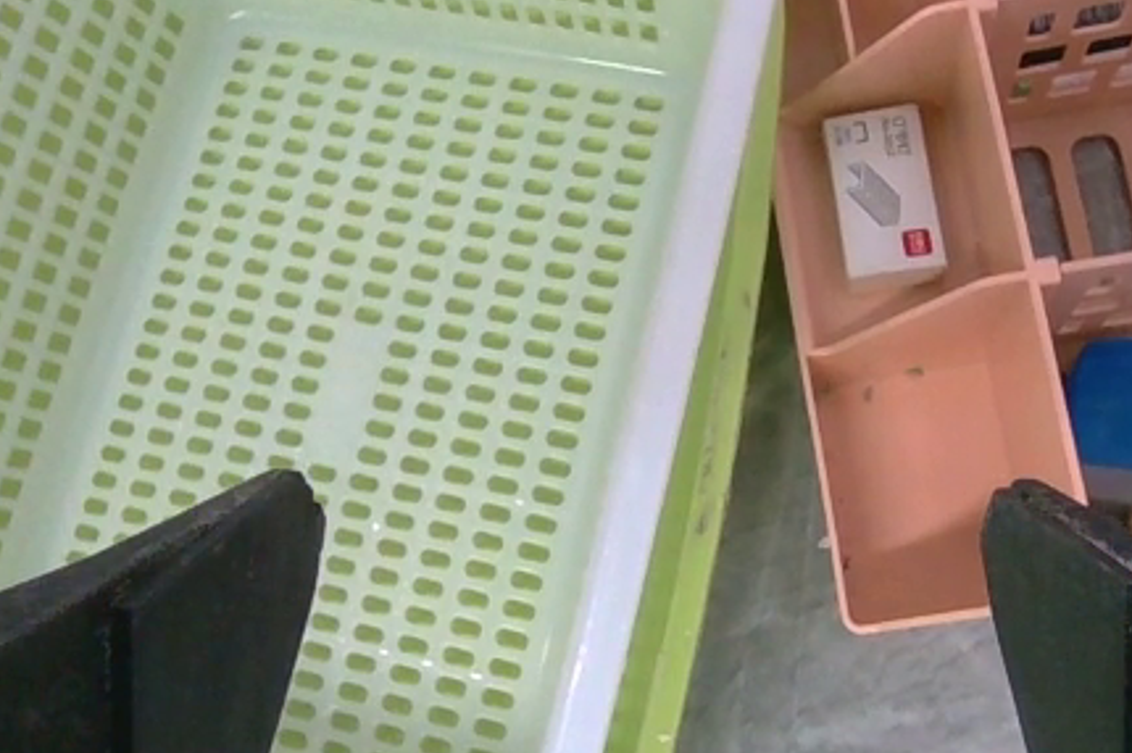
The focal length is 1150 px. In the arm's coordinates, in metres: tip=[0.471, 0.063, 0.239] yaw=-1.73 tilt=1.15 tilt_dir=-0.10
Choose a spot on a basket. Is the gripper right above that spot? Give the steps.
Basket: at (264, 198)
Spot straight below the gripper: (774, 612)
Error right in the picture: about -0.184 m
Error up in the picture: about 0.148 m
Picture right, in the arm's axes = (cos(yaw), sin(yaw)) = (cos(-1.73), sin(-1.73)) = (-0.159, -0.987)
Picture up, in the arm's axes = (-sin(yaw), cos(yaw)) = (0.987, -0.159)
Move = error right * picture right + error up * picture up = -0.184 * (-0.159, -0.987) + 0.148 * (0.987, -0.159) = (0.175, 0.158) m
New position = tip + move = (0.471, 0.063) + (0.175, 0.158) = (0.646, 0.221) m
Distance to move = sqrt(0.175^2 + 0.158^2) = 0.236 m
Lined up (within 0.02 m)? 0.236 >= 0.02, so no
